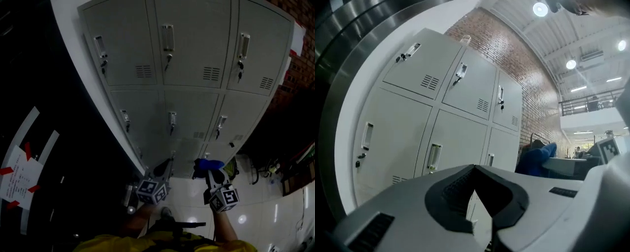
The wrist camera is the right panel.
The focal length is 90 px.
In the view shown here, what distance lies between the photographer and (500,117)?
1.663ft

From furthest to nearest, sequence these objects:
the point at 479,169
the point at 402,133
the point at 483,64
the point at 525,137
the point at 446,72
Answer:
the point at 525,137 > the point at 483,64 > the point at 446,72 > the point at 402,133 > the point at 479,169

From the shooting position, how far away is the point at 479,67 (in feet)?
1.535

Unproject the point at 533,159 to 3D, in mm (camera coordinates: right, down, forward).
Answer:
(112, 64, 132)

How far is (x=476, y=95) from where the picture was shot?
0.439m

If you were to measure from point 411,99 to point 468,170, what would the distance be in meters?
0.354

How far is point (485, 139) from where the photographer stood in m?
0.446

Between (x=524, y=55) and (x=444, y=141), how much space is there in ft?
10.059

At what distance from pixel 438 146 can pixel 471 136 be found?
159 millimetres

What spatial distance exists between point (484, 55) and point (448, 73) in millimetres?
1113

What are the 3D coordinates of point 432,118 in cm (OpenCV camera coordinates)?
(-16.4, -3.0, 33.6)

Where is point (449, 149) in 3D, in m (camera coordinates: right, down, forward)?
(-0.100, 0.099, 0.359)

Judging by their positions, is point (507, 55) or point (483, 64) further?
point (507, 55)

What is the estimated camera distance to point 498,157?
1.567 ft

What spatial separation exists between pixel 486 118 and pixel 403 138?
1.301 ft

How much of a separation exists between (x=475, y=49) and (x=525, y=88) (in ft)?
4.097

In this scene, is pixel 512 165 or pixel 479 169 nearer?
pixel 479 169

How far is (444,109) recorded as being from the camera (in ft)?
1.179

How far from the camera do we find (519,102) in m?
0.622

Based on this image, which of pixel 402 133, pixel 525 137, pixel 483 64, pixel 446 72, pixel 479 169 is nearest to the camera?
pixel 479 169

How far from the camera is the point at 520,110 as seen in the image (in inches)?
24.54

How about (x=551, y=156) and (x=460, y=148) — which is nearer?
(x=551, y=156)

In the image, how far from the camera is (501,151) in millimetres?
494
